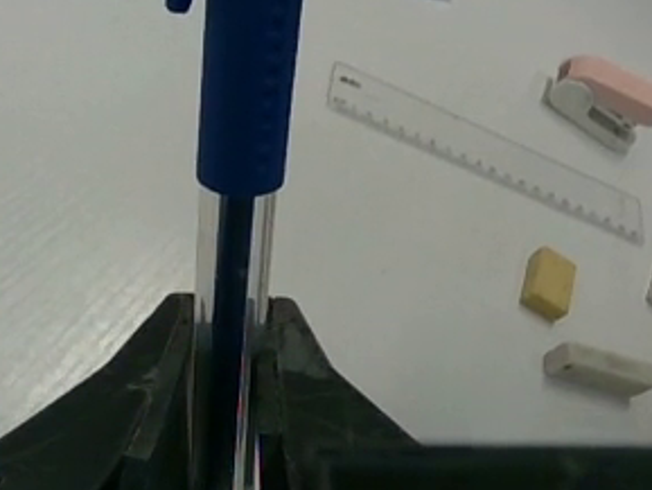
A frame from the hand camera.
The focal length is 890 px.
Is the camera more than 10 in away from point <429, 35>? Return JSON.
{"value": true}
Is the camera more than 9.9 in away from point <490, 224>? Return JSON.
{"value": true}
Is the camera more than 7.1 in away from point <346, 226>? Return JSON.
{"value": true}
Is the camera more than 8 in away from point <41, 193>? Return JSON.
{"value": true}
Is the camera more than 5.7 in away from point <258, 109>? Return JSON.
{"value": false}
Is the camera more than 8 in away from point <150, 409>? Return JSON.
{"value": false}
